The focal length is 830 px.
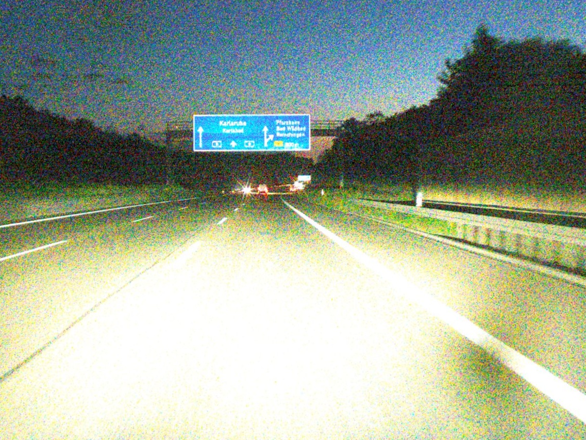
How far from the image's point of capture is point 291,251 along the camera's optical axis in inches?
772

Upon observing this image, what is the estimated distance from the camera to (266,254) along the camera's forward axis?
18785 mm

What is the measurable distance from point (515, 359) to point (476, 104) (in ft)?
131

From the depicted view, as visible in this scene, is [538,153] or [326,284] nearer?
[326,284]

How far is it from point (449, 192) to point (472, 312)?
24.4m

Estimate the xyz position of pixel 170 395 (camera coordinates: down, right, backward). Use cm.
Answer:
(124, -91, -621)

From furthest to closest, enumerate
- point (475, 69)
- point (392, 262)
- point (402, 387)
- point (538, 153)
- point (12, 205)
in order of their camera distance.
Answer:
point (475, 69) → point (12, 205) → point (538, 153) → point (392, 262) → point (402, 387)

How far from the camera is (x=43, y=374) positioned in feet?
22.2

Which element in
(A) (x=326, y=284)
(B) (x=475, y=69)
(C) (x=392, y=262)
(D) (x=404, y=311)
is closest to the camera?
(D) (x=404, y=311)

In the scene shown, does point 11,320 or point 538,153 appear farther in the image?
point 538,153

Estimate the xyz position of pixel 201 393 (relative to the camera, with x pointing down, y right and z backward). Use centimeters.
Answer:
(123, -68, -625)

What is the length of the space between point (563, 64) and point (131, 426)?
4450cm

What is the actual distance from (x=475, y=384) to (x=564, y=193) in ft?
52.5

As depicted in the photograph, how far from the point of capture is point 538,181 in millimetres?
23496

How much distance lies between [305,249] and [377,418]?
14.6m

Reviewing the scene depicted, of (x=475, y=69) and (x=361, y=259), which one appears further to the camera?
(x=475, y=69)

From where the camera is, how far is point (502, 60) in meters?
46.3

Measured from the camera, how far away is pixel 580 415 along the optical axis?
5794 mm

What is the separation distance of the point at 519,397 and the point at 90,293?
707 centimetres

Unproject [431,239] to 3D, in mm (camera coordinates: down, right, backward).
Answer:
(537, 4173, -25240)

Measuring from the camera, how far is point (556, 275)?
50.0ft

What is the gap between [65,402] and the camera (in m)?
5.91

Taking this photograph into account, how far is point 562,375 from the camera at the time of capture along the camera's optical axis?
7061 mm
